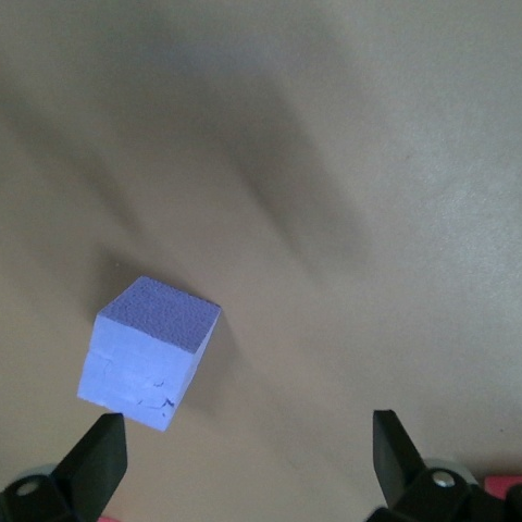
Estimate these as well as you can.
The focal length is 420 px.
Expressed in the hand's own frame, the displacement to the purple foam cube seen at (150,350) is 6.0 centimeters left, 0.2 centimeters up and 7.3 centimeters forward.
